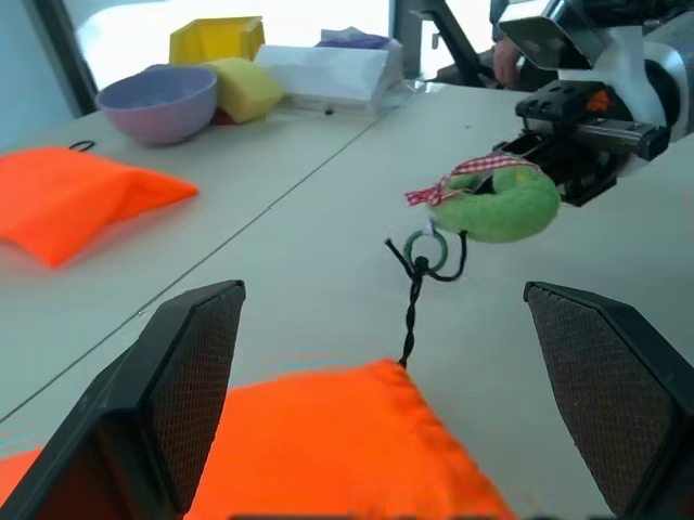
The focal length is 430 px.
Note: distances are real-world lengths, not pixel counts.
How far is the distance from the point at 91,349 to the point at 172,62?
1.705ft

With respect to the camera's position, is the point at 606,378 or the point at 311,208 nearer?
the point at 606,378

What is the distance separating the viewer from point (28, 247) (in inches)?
12.27

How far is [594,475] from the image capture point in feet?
0.25

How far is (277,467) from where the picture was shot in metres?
0.16

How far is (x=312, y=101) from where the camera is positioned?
0.56 metres

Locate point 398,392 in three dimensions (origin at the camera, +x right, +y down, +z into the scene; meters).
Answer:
(0.023, 0.057, 0.188)

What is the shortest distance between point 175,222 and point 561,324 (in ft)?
1.10

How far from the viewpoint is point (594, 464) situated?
7.5 cm

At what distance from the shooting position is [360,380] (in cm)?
19.2

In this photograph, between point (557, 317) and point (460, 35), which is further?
point (460, 35)

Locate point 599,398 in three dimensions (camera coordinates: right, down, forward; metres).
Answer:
(0.045, 0.024, 0.075)

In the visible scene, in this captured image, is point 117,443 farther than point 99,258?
No

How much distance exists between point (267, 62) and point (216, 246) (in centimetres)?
35.6

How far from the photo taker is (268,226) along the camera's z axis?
350 mm

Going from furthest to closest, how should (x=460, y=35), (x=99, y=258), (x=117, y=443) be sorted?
(x=460, y=35) > (x=99, y=258) > (x=117, y=443)

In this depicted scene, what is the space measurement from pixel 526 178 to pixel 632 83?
8.4cm

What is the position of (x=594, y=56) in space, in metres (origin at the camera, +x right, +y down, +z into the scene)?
(0.127, -0.105, 0.216)

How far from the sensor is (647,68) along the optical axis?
0.22 metres

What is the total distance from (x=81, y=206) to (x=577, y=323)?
0.35 metres

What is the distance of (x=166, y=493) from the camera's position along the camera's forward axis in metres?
0.07

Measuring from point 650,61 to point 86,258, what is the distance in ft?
1.27

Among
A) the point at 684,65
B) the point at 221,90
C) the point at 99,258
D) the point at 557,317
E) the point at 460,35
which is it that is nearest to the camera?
the point at 557,317
